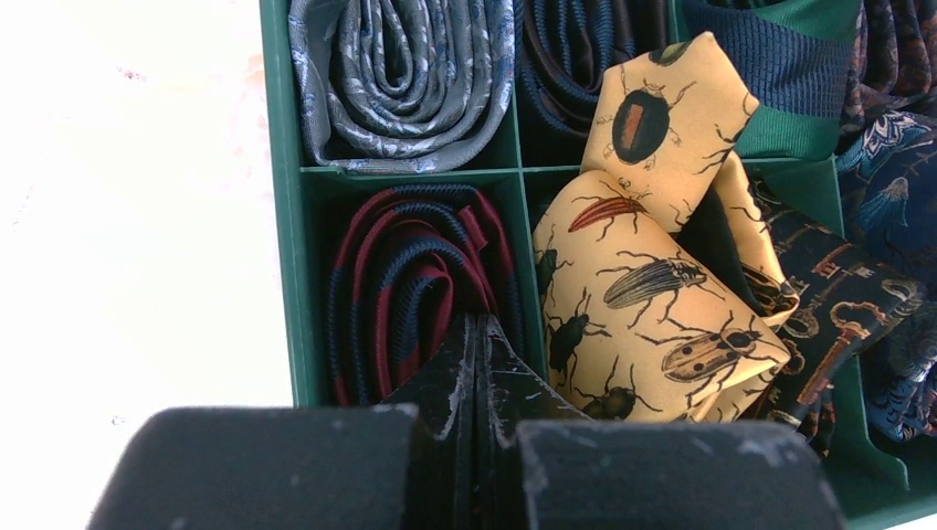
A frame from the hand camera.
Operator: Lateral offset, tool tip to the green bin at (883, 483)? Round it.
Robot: right by 14 cm
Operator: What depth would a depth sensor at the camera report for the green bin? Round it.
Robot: 17 cm
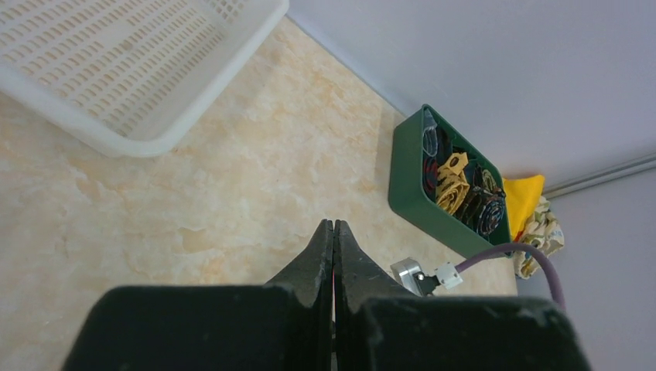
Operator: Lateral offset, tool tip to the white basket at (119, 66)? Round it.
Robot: left by 24 cm
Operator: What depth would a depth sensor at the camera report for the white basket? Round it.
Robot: 38 cm
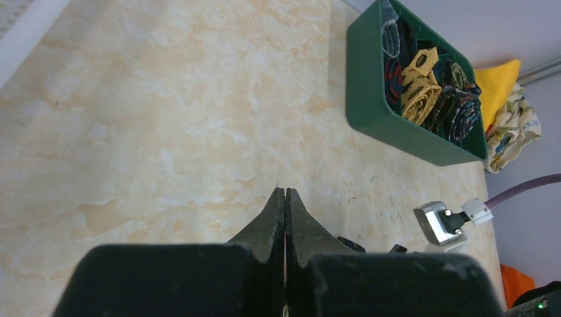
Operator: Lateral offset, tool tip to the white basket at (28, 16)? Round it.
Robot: left by 15 cm
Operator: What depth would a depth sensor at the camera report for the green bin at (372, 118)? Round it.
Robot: 42 cm
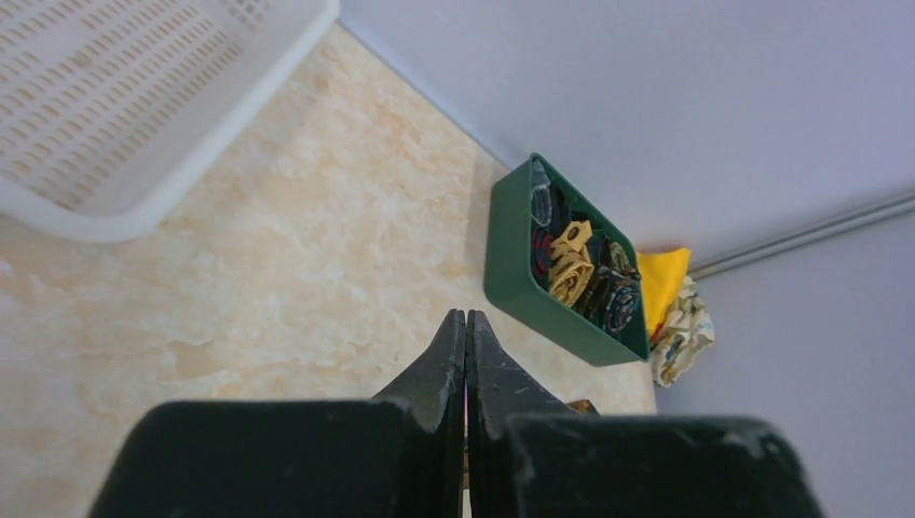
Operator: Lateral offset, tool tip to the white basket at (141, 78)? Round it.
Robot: left by 27 cm
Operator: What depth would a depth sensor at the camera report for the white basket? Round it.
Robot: 38 cm
